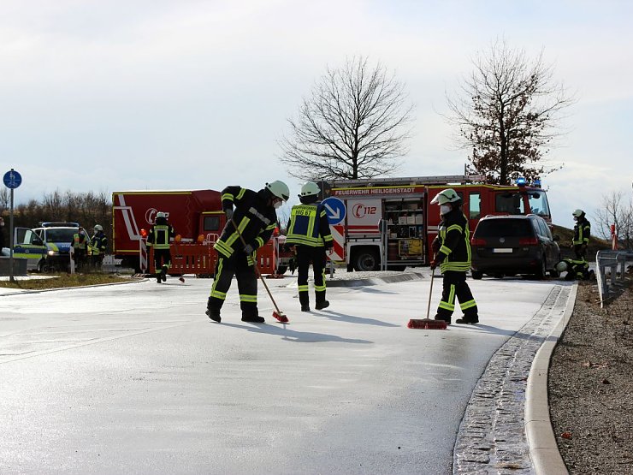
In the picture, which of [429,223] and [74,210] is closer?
[429,223]

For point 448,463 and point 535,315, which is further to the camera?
point 535,315

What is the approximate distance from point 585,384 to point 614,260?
11.4m

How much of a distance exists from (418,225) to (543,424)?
81.7 feet

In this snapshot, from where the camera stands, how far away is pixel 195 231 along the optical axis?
35.2m

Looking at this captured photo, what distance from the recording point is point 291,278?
27821 mm

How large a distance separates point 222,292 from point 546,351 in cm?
438

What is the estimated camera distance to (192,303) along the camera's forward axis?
1608cm

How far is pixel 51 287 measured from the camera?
828 inches

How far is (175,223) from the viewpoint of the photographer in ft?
116

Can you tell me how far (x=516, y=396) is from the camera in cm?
709

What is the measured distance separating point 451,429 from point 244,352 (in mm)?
3638

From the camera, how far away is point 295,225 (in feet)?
47.3

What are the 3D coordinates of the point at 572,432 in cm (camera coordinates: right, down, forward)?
(146, 111, 582)

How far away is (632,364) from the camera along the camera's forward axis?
356 inches

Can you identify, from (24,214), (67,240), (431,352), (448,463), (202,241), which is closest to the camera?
(448,463)

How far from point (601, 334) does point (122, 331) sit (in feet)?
17.8

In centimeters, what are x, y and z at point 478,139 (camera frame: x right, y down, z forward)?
(704, -423, 4442)

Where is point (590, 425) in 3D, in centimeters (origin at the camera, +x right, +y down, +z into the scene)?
(161, 111, 604)

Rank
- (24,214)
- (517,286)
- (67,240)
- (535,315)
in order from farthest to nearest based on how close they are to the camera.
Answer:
(24,214) → (67,240) → (517,286) → (535,315)

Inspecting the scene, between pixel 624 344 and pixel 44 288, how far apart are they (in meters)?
13.2

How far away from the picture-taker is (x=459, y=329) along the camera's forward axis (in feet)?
39.7
